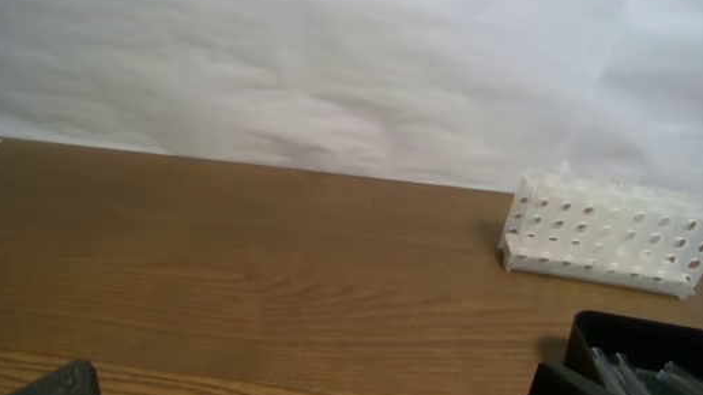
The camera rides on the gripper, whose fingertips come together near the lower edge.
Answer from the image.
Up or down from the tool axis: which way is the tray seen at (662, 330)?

down

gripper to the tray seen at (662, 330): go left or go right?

right

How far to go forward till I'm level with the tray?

~21 centimeters

